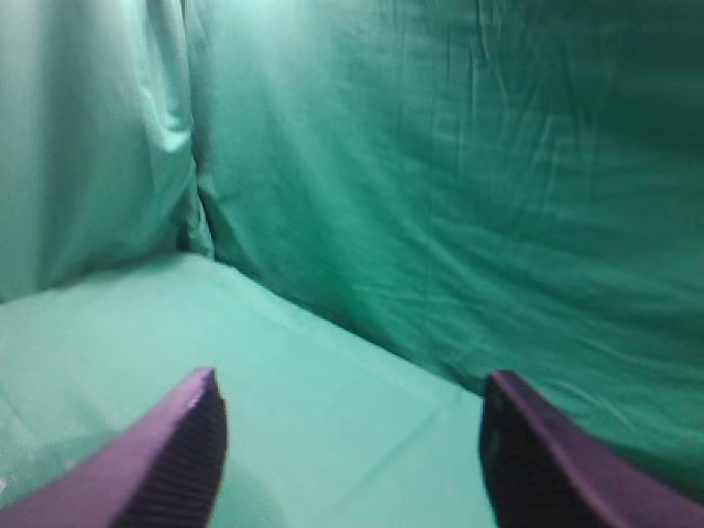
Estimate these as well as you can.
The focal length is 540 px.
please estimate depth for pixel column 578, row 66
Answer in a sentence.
The depth at pixel column 578, row 66 is 17.3 in.
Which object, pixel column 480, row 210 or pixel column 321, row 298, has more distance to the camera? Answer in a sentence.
Ranking pixel column 480, row 210 and pixel column 321, row 298 by depth, the farther comes out as pixel column 321, row 298.
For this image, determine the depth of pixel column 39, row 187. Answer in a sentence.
In this image, the depth of pixel column 39, row 187 is roughly 28.0 in.
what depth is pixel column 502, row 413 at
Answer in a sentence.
Measured from the camera, pixel column 502, row 413 is 4.0 in away.
